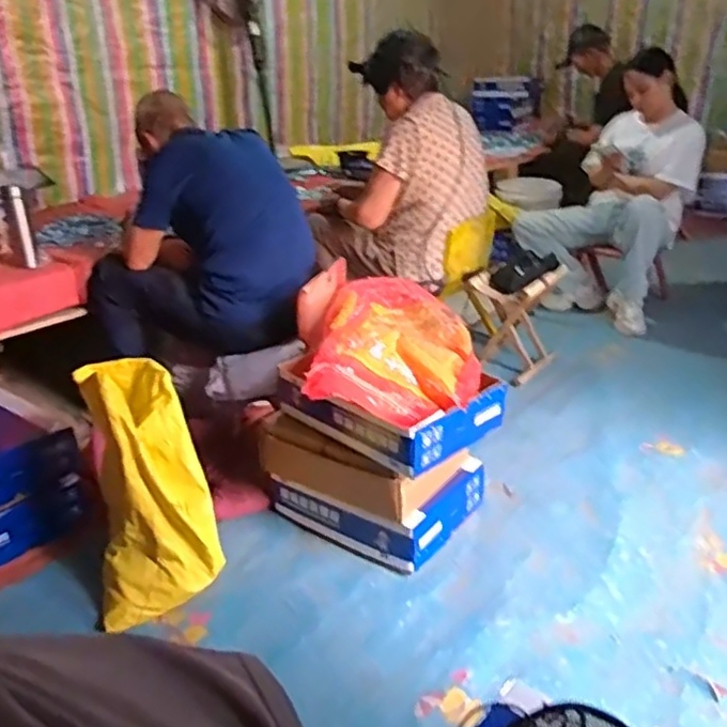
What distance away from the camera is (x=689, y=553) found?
55.44 inches

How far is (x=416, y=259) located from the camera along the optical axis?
7.046 feet

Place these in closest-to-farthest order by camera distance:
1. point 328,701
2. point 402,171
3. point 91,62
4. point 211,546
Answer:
point 328,701
point 211,546
point 402,171
point 91,62

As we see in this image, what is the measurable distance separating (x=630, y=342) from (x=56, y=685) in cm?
231.6

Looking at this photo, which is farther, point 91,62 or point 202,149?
point 91,62

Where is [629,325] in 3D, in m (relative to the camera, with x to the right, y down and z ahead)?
(0.922, -0.132, 2.370)

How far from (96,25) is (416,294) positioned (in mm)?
1638

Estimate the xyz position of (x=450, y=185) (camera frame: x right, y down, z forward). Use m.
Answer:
(0.260, -0.530, 2.041)

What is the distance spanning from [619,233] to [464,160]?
70.0 cm

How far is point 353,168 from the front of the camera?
2802 millimetres

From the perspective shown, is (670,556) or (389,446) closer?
(389,446)

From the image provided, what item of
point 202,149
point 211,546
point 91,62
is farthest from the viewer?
point 91,62

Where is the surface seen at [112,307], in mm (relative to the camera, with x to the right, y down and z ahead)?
(-623, -139, 1709)

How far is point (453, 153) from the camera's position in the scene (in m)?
2.018

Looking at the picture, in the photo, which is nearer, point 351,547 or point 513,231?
point 351,547

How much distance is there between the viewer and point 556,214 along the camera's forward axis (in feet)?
8.556

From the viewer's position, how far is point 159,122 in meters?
1.757

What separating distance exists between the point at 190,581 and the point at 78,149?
75.39 inches

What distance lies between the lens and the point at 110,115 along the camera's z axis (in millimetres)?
2637

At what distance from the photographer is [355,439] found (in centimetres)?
137.7

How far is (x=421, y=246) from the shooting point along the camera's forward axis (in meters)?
2.130

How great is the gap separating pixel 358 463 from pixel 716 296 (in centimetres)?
191.1

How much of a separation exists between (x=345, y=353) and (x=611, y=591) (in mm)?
698
